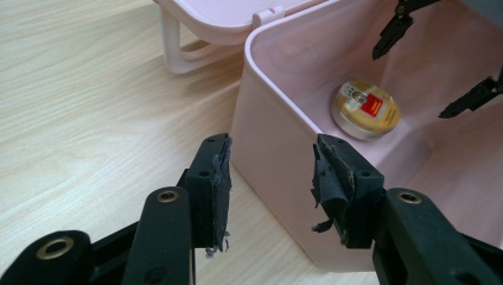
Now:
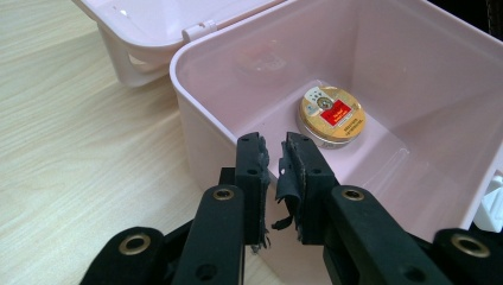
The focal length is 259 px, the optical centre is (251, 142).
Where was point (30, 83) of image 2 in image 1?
[69, 54]
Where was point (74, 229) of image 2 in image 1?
[116, 199]
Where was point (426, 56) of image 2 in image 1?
[464, 59]
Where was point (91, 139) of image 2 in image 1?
[130, 114]
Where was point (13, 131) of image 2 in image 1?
[55, 99]
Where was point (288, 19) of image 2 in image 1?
[342, 12]
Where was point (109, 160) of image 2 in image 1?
[148, 136]
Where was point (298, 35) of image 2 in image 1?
[344, 28]
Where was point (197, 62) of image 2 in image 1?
[262, 45]
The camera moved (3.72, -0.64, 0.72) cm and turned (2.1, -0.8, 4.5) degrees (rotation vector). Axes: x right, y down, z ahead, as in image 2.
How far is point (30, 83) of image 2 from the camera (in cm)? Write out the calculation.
Same point in image 1: (69, 54)
Lens distortion: small
Corrected for the turn = (69, 54) rotated by (-2.1, 0.8, -4.5) degrees = (70, 79)
Disparity in x = 70 - 30 = 40 px
Pixels from centre = 70 - 251 = -181 px
Depth = (focal length · move right - pixels from centre · move ahead) / disparity = (259 · 3.72 - (-181) · 0.72) / 40 = (963.48 - (-130.32)) / 40 = 1093.8 / 40 = 27.3 cm
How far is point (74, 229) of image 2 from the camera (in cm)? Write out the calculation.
Same point in image 1: (116, 199)
Lens distortion: small
Corrected for the turn = (116, 199) rotated by (-2.1, 0.8, -4.5) degrees = (125, 219)
Disparity in x = 125 - 74 = 51 px
Pixels from centre = 125 - 251 = -126 px
Depth = (focal length · move right - pixels from centre · move ahead) / disparity = (259 · 3.72 - (-126) · 0.72) / 51 = (963.48 - (-90.72)) / 51 = 1054.2 / 51 = 20.7 cm
